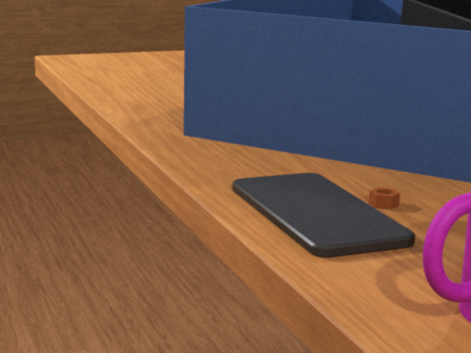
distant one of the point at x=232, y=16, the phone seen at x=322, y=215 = the point at x=232, y=16
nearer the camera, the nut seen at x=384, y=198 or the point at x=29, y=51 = the nut seen at x=384, y=198
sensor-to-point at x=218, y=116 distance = 0.85 metres
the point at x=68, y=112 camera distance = 3.99 metres
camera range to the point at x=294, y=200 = 0.66 metres
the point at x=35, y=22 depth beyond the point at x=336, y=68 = 3.03 metres
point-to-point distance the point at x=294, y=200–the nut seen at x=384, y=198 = 0.07 metres
